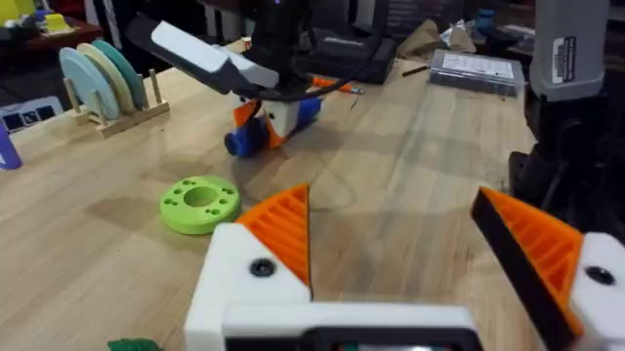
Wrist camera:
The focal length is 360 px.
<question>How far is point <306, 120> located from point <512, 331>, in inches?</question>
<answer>16.3</answer>
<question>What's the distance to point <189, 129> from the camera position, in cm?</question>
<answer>57.7</answer>
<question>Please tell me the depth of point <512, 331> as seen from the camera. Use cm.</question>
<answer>31.7</answer>
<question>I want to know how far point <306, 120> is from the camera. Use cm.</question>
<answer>60.2</answer>
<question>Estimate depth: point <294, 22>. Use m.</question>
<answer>0.413</answer>
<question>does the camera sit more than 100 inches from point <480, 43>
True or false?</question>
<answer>false</answer>
